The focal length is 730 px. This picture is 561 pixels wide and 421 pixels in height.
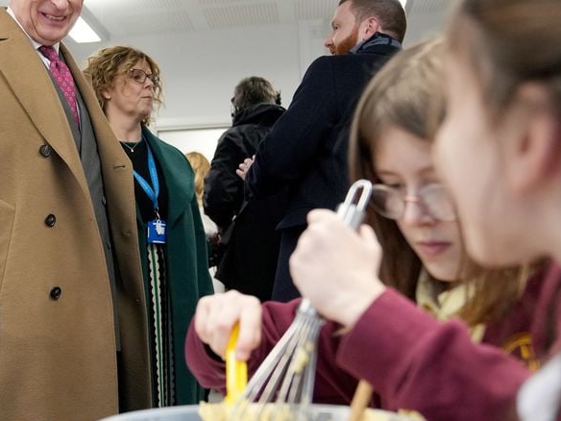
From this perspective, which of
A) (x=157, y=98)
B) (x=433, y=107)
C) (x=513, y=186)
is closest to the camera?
(x=513, y=186)

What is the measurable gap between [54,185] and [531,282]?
1052 millimetres

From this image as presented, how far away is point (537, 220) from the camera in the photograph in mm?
370

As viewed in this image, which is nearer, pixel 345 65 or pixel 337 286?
pixel 337 286

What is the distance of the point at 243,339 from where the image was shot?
70cm

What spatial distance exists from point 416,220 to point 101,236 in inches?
38.5

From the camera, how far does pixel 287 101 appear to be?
16.3ft

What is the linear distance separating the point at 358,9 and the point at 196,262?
87 cm

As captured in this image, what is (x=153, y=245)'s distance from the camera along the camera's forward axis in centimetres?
204

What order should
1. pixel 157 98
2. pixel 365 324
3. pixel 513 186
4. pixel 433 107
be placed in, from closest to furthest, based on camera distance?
pixel 513 186 < pixel 365 324 < pixel 433 107 < pixel 157 98

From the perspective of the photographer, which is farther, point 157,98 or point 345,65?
point 157,98

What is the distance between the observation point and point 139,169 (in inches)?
83.5

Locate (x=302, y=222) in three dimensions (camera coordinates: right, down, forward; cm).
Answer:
(5, 3, 174)

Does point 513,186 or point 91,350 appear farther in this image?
point 91,350

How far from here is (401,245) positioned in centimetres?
92

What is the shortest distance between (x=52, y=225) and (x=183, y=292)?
2.11ft

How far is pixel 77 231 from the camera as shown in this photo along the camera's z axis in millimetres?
1531

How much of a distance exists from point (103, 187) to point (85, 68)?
69 cm

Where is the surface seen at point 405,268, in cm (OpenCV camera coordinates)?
(16, 7, 92)

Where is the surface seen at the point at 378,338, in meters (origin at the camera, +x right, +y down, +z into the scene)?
(0.07, 0.09, 0.49)

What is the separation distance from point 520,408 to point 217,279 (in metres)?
2.08

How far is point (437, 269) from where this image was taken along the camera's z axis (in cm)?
82

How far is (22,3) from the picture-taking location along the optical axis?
5.33 feet
